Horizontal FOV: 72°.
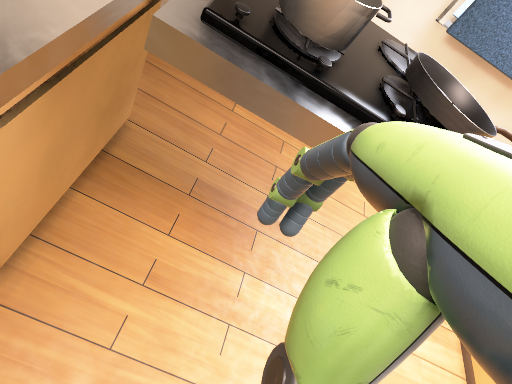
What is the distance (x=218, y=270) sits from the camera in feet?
4.912

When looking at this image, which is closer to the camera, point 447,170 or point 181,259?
point 447,170

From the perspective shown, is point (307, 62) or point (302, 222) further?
point (307, 62)

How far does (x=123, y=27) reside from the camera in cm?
104.9

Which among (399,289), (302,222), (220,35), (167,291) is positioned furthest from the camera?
(167,291)

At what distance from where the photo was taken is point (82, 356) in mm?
1113

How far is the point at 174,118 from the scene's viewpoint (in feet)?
6.147

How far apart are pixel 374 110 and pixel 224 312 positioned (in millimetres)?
982

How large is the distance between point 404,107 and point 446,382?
1.539 metres

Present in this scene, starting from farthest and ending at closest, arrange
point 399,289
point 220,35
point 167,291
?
point 167,291
point 220,35
point 399,289

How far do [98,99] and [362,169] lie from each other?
3.953ft

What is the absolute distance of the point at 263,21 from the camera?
80.4 cm

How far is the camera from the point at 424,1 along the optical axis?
1.616 m

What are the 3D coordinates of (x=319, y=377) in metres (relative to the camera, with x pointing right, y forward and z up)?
(0.016, 0.088, -0.046)

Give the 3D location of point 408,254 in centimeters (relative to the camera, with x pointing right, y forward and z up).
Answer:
(3.2, 7.4, -1.3)

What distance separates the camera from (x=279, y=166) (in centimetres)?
204.7

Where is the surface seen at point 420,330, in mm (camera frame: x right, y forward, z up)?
(36, 77, -30)

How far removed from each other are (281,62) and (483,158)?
74.2cm

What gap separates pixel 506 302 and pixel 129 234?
1466mm

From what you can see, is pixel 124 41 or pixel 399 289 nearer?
pixel 399 289

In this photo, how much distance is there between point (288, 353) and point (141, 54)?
1.427 meters

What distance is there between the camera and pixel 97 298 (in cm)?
122.4

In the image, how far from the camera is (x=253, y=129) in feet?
6.971
